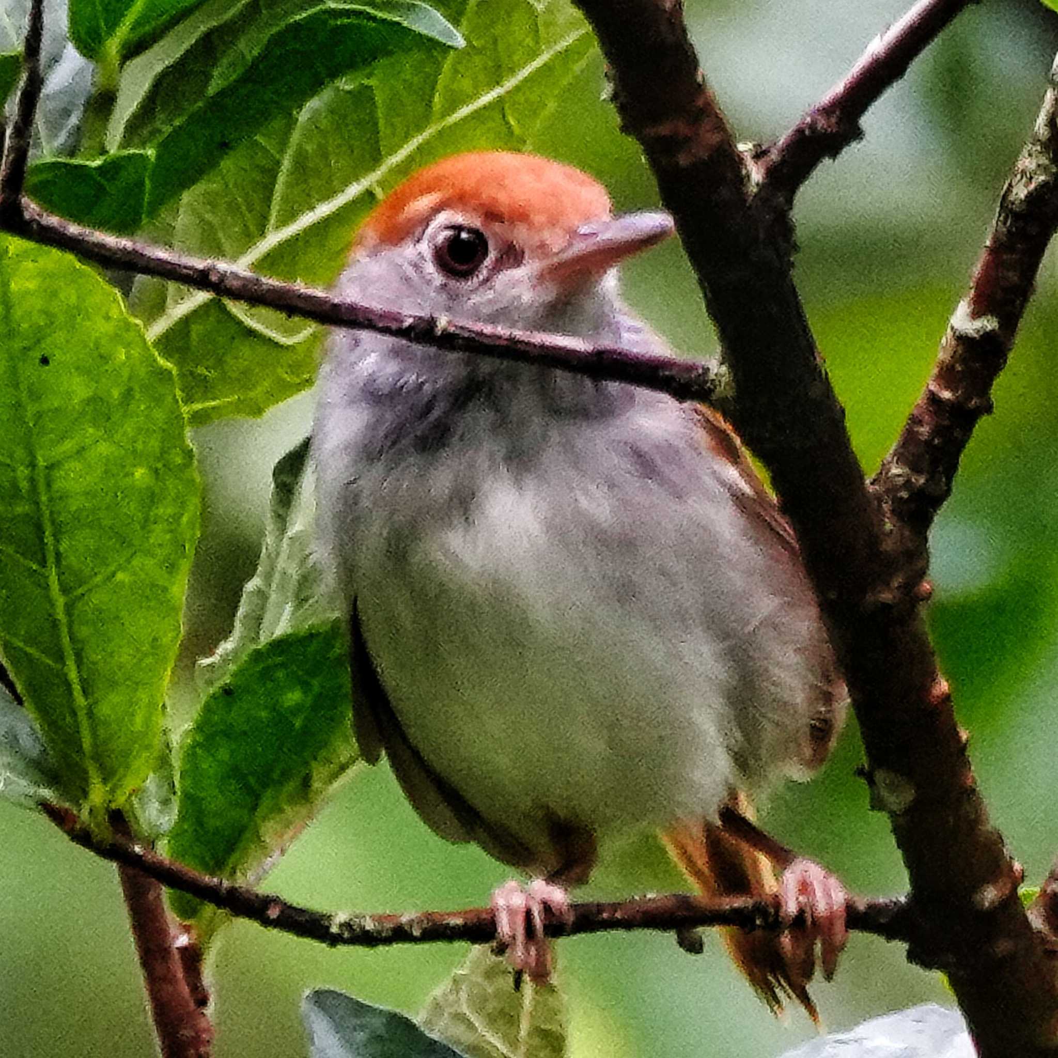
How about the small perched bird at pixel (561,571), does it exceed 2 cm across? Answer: Yes
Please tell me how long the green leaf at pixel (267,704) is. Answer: 4.7 cm
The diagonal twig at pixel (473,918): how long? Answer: 7.6 cm
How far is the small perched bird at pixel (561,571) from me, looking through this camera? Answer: 29.3 cm
